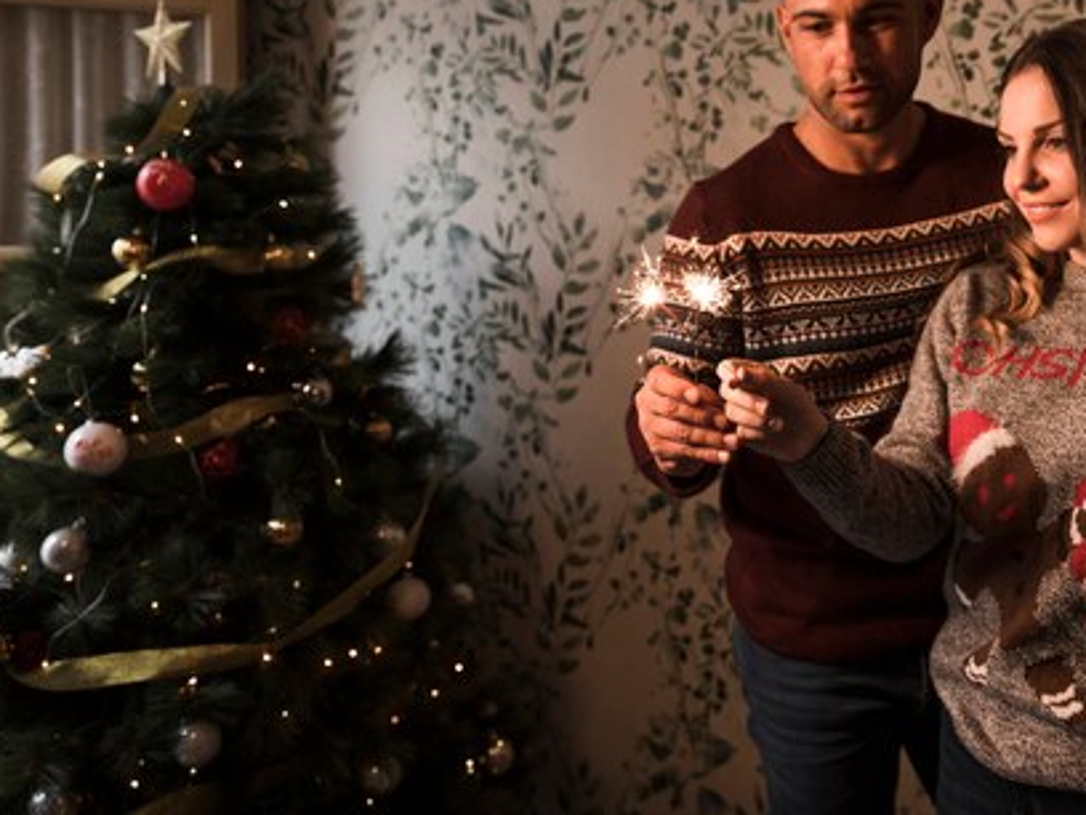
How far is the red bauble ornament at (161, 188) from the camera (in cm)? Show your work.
Edges: (134, 184), (196, 184)
True size ≈ 8.5 cm
Apparent size = 196 - 134 = 62 px
Focal length ≈ 1420 px
Distance from the camera = focal length * true size / apparent size = 1420 * 8.5 / 62 = 194.7 cm
